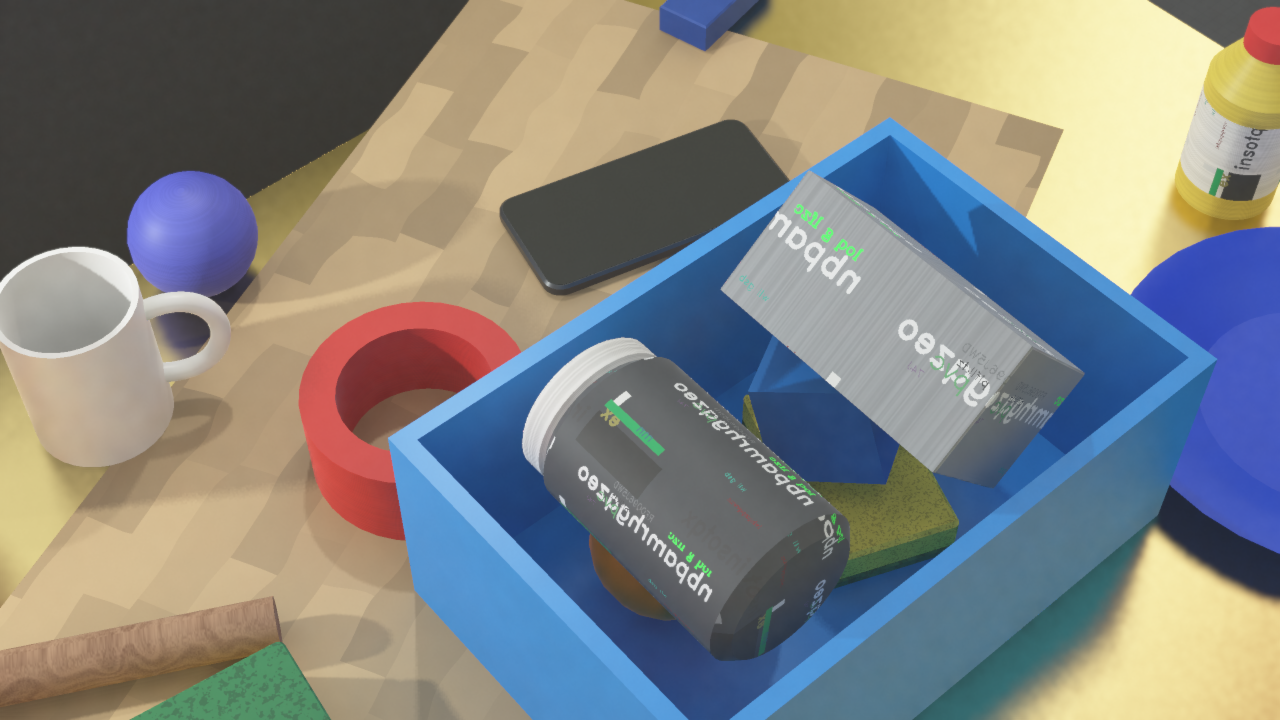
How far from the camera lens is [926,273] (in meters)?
0.77

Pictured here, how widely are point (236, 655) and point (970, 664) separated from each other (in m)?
0.33

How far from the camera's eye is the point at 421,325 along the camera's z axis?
916 mm

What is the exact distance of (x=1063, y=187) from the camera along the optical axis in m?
1.04

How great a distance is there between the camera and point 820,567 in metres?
0.74

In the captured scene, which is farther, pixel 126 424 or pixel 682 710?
pixel 126 424

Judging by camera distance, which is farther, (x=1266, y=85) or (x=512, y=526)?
(x=1266, y=85)

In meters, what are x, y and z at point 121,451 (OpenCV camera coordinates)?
(-0.256, 0.045, 0.916)

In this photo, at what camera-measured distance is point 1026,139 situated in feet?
3.50

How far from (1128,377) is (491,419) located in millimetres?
292

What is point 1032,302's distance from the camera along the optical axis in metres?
0.88

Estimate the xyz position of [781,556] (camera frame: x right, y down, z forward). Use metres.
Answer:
(0.054, 0.075, 0.711)

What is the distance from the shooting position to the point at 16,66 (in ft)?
4.16

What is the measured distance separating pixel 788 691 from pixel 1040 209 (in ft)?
1.38

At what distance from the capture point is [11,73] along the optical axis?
1.27m

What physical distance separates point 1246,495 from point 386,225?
472 millimetres

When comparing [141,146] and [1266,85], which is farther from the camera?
[141,146]
